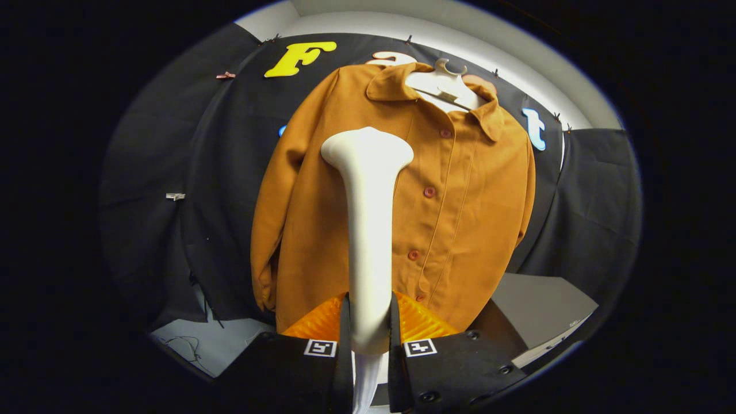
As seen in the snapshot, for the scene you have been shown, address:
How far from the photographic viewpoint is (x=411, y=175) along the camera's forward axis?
0.767ft

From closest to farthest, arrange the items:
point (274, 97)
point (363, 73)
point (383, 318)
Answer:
point (383, 318) → point (363, 73) → point (274, 97)

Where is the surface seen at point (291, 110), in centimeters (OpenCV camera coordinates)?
(-30.9, -45.7, 56.6)

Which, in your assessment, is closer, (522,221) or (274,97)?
(522,221)

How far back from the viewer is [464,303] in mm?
247

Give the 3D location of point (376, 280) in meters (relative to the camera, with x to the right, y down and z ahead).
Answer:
(0.003, 0.050, 0.117)

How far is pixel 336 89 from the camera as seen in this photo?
22.0cm

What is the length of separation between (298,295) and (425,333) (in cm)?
21.3

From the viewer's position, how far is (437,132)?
0.738 feet

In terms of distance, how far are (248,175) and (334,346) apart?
0.750 metres

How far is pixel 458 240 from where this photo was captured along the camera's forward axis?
0.242 m

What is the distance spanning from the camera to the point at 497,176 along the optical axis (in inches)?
9.32

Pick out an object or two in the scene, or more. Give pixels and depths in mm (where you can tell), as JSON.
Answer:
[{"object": "hanger", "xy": [445, 80]}, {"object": "garment steamer", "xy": [368, 230], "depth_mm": 126}, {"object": "shirt", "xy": [460, 195], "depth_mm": 237}, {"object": "worktop", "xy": [540, 305]}]

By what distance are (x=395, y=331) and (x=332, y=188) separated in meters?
0.194

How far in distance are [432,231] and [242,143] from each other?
77.3 centimetres

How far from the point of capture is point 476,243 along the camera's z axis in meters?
0.244

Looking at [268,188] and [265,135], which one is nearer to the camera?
[268,188]

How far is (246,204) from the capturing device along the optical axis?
2.043ft
